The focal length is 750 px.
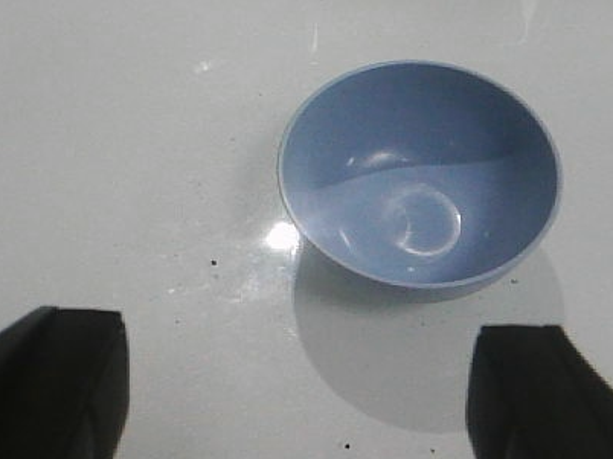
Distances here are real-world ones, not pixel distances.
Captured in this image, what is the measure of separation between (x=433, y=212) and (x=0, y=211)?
0.240 meters

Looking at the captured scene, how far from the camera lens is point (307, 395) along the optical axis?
1.172 ft

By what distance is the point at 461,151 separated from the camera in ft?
1.348

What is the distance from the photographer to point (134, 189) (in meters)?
0.423

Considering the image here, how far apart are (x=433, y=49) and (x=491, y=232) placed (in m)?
0.145

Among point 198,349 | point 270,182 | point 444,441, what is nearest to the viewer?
point 444,441

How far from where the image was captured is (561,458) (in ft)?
0.275

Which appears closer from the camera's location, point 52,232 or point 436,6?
point 52,232

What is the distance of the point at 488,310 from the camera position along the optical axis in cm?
37.7

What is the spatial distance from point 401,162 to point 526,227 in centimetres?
8.9

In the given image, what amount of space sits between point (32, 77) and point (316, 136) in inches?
7.92

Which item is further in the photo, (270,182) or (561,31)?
(561,31)

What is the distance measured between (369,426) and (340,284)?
2.91 inches

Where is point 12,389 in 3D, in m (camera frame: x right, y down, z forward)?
(-0.036, 0.020, 0.094)

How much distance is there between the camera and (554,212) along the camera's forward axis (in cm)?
33.6

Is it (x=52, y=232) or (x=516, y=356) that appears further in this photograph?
(x=52, y=232)

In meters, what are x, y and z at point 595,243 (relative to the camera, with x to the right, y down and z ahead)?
(0.152, 0.007, 0.394)

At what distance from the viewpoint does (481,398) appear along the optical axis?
107 millimetres

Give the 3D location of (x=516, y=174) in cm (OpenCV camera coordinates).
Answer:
(10.8, -2.8, 38.4)

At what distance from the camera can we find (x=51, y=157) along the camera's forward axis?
438 millimetres

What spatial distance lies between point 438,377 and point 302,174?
0.399 feet

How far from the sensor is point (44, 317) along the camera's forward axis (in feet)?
0.356

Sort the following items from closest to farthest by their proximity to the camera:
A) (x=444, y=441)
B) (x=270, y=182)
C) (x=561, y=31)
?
(x=444, y=441) → (x=270, y=182) → (x=561, y=31)
